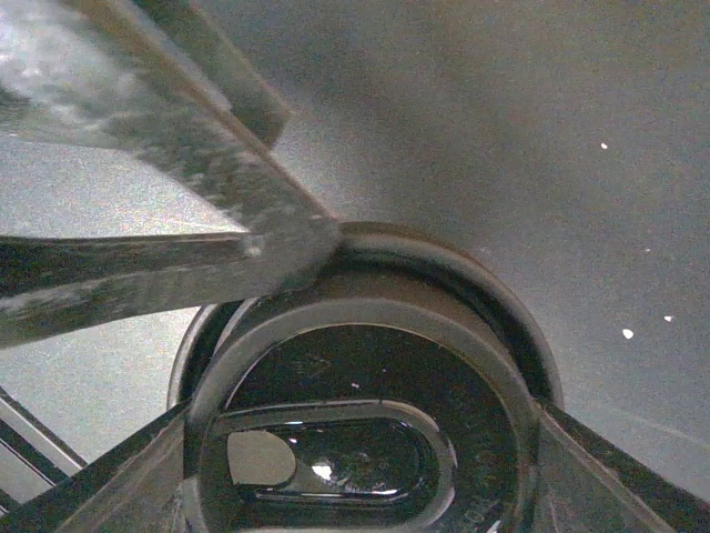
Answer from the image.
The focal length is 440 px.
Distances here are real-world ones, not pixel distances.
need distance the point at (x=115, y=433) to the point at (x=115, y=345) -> My estimate is 4 centimetres.
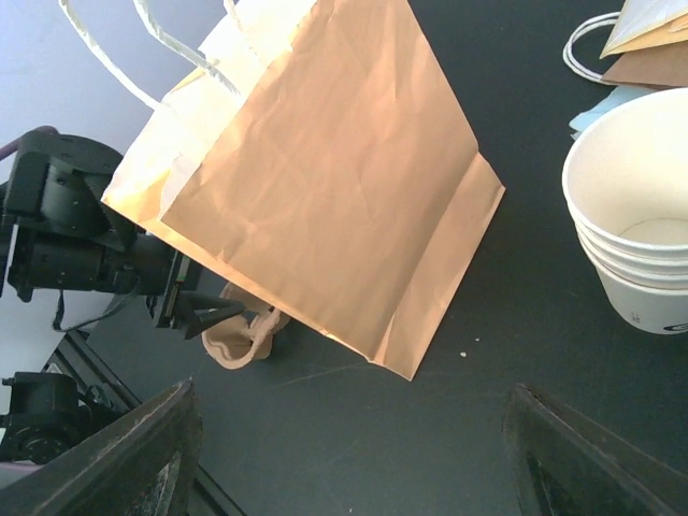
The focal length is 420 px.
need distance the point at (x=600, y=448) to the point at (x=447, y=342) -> My estimate is 32 centimetres.
